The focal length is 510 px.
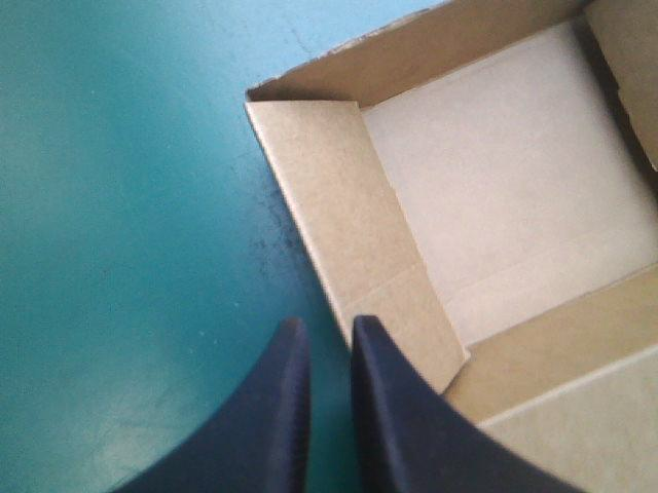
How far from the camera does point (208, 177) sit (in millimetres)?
357

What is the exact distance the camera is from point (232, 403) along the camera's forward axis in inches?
3.21

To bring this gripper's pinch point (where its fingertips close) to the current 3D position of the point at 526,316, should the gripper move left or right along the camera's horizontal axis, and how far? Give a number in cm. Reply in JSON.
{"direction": "right", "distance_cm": 12.1}

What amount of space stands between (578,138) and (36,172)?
1.192 feet

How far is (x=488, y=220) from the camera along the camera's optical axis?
1.046ft

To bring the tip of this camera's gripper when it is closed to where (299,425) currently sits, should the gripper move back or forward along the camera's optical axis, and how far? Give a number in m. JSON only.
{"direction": "back", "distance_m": 0.029}

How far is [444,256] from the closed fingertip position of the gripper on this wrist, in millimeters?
210

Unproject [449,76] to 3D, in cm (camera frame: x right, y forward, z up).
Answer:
(8.0, 32.9, 9.3)

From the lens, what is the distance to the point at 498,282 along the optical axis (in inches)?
12.37

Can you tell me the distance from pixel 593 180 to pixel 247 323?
0.24 meters

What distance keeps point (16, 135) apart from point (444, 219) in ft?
0.99

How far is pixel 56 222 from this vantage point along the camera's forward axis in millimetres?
357

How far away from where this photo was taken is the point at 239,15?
368 mm

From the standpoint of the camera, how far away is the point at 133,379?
34.5 centimetres

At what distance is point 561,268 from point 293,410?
0.901 feet

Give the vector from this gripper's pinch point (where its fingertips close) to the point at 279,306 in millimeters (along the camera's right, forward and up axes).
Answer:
(-33, 226, -27)

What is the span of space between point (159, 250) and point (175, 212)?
28mm

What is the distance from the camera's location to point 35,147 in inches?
14.30

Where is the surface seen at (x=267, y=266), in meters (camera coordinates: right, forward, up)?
(-0.040, 0.350, -0.031)

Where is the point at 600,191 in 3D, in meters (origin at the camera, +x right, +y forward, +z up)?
(0.170, 0.316, 0.018)

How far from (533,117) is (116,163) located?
28.1cm

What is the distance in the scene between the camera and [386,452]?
0.07m
